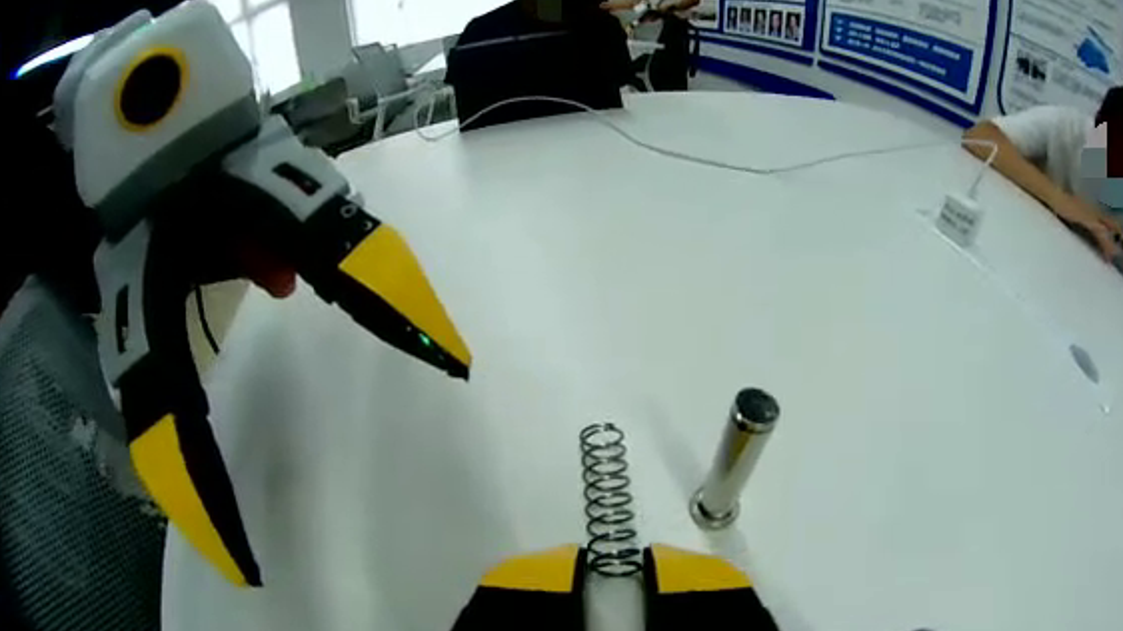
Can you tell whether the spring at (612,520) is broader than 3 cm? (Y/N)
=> N
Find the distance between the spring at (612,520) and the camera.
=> 0.131 m
